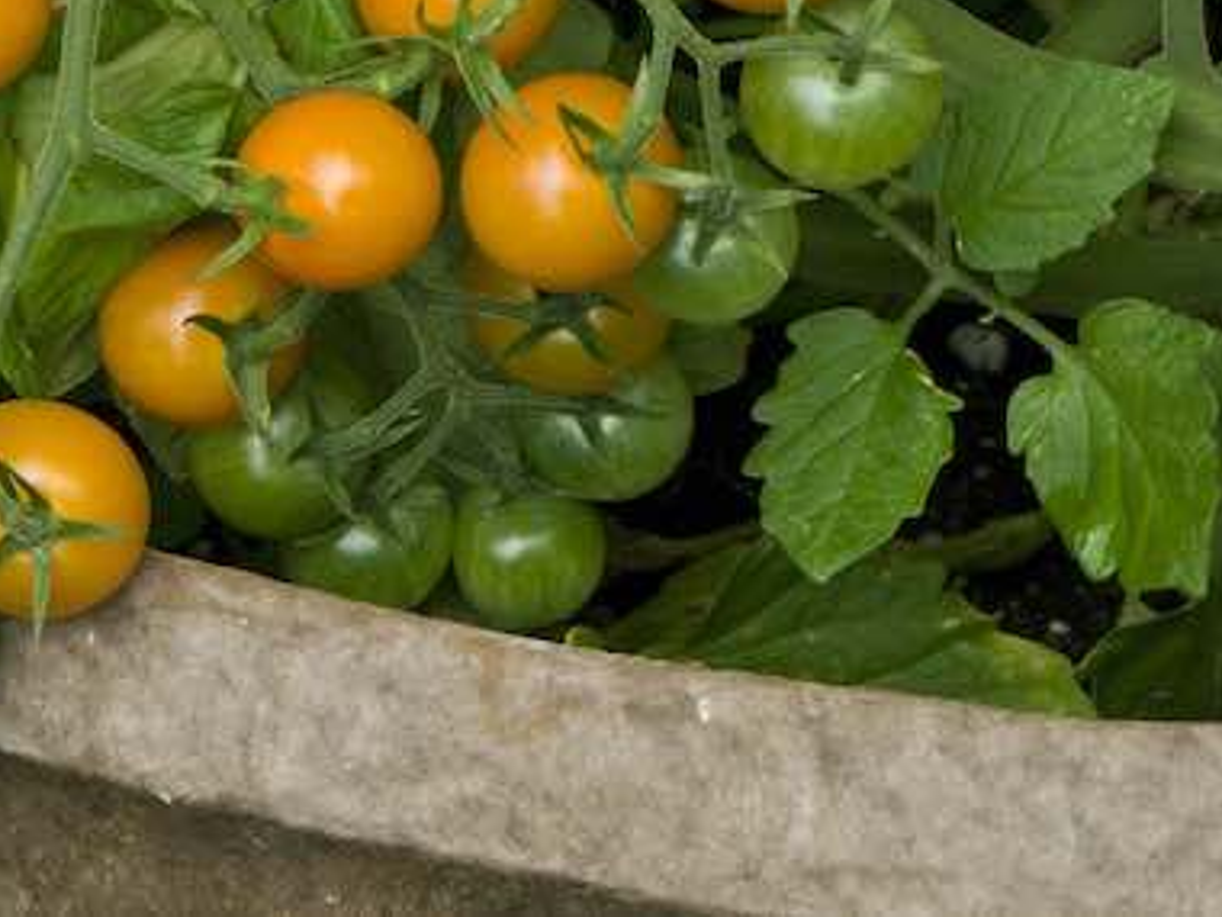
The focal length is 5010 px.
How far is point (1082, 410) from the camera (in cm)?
68.5
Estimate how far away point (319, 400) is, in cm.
70.1
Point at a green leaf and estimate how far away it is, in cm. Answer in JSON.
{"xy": [847, 632], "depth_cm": 71.4}
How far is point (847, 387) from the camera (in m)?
0.687
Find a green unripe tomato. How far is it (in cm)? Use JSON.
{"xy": [615, 435], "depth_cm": 70.4}
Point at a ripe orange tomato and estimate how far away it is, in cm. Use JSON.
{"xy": [62, 484], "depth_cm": 65.0}
